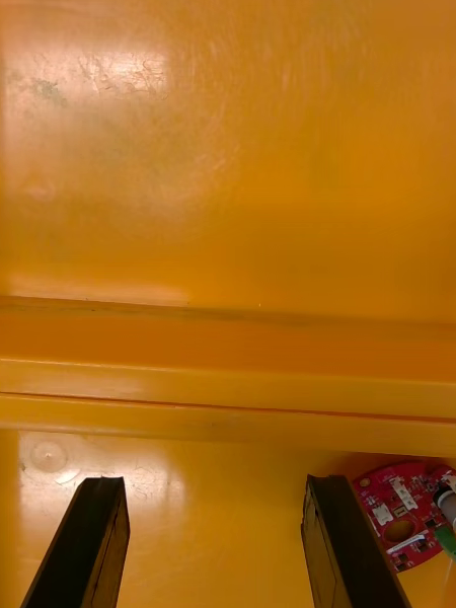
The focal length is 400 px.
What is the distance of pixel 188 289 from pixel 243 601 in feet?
0.697

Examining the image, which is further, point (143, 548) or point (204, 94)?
point (143, 548)

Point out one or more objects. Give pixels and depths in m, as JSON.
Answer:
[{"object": "circuit board", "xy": [410, 515], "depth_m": 0.235}]

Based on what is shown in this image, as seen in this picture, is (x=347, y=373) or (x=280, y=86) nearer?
(x=347, y=373)

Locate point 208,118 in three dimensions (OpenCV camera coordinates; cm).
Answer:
(-0.9, -8.7, 18.5)

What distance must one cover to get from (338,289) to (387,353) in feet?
0.150

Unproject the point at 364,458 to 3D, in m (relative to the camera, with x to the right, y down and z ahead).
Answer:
(0.079, 0.090, 0.233)

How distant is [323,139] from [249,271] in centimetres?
7.2

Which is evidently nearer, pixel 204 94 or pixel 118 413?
pixel 118 413

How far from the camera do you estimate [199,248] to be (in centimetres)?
20.1

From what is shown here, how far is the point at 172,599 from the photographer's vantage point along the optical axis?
10.19 inches

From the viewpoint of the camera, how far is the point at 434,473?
225mm

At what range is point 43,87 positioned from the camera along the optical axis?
179 mm

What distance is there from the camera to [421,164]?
192 mm

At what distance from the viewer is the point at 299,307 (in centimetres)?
20.9

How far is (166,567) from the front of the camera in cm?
25.2

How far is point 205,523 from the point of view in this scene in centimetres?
24.4

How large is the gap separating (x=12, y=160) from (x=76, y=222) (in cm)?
4.1
